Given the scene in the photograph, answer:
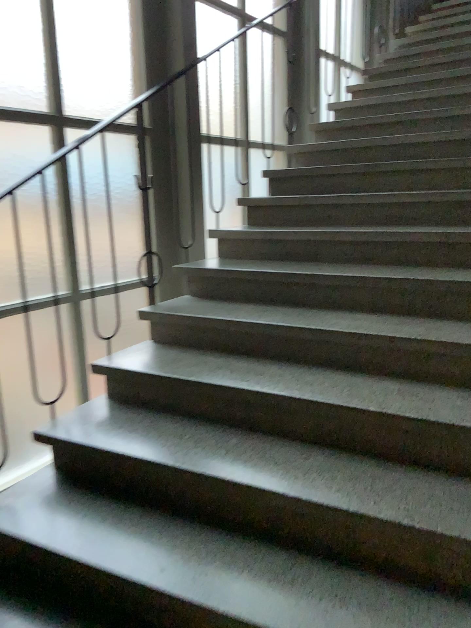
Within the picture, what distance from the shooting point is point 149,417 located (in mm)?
1956

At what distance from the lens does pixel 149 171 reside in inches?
114

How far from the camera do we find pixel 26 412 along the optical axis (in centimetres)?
205

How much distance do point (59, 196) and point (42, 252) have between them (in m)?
0.47

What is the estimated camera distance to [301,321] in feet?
6.71

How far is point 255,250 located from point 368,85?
2.23 meters

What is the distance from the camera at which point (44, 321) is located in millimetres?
2105

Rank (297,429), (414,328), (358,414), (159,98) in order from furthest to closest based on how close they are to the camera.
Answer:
(159,98), (414,328), (297,429), (358,414)

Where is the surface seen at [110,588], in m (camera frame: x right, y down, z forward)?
(-0.33, 0.75, 1.39)

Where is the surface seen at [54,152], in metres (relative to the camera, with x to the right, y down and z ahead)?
(-0.86, -0.74, 2.51)

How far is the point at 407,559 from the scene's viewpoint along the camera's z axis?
4.38 feet

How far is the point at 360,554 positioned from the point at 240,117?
8.61 feet

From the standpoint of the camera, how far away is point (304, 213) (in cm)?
286

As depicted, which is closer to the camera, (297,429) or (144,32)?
(297,429)

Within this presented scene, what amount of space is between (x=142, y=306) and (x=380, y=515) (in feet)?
5.98

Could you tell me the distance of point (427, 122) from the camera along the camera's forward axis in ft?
10.4

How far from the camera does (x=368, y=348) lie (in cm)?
189

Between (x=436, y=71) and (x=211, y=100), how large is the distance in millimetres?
1791

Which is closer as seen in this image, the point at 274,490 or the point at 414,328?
the point at 274,490

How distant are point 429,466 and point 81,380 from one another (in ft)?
4.34

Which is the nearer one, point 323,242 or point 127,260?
point 323,242

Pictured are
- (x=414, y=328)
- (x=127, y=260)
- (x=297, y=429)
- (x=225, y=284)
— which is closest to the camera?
(x=297, y=429)

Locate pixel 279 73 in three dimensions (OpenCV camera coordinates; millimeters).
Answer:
(354, -1831, 4109)
